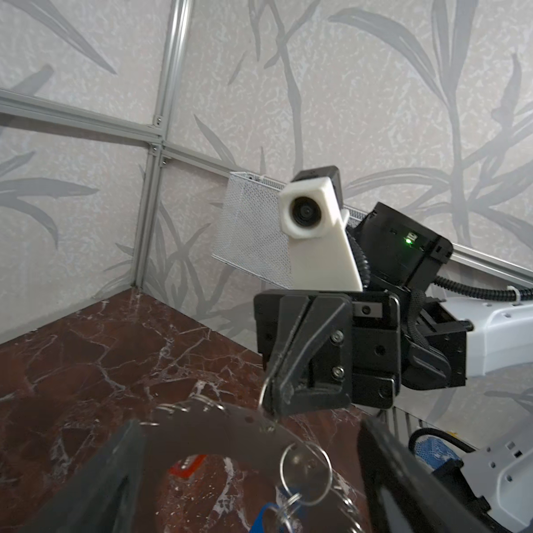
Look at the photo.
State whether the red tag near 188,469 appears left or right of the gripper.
The answer is left.
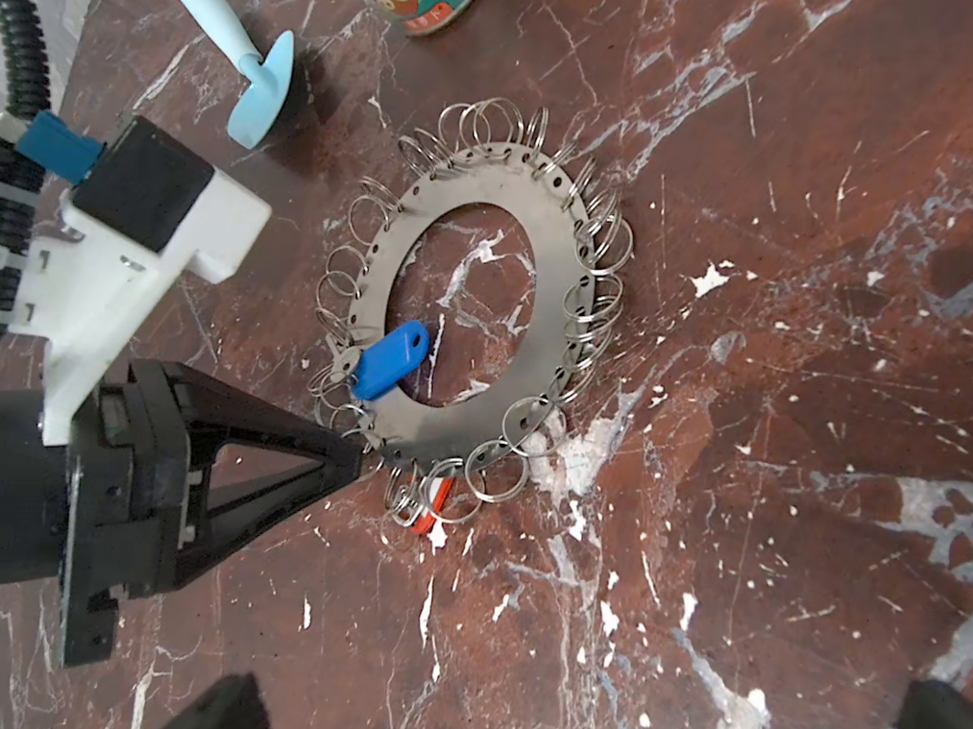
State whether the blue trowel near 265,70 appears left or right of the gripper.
The answer is left.
